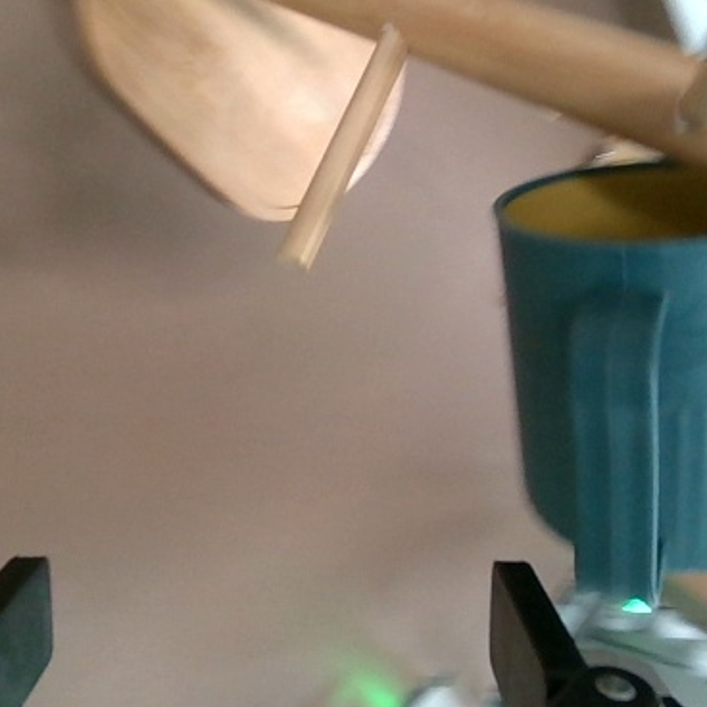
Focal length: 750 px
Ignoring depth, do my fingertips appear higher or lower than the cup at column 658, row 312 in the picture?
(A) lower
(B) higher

(A) lower

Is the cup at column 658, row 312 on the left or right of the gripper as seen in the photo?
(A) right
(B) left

(A) right

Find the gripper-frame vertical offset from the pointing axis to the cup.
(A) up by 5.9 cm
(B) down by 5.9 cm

(A) up by 5.9 cm

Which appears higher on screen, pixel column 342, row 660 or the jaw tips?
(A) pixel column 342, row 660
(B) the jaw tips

(B) the jaw tips

